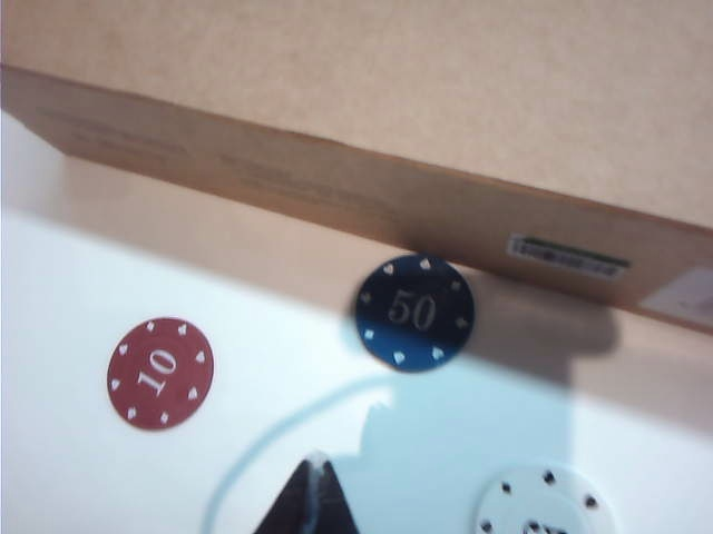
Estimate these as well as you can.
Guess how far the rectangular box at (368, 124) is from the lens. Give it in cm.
11.2 cm, roughly.
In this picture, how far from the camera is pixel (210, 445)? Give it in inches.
Roughly 6.6 in from the viewpoint.
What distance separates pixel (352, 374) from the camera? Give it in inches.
Close to 6.5 in.
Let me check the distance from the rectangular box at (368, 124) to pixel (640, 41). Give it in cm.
Around 5.9 cm, point to point.
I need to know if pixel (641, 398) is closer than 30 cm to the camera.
Yep
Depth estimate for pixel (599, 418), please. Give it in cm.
It's roughly 14.9 cm from the lens.
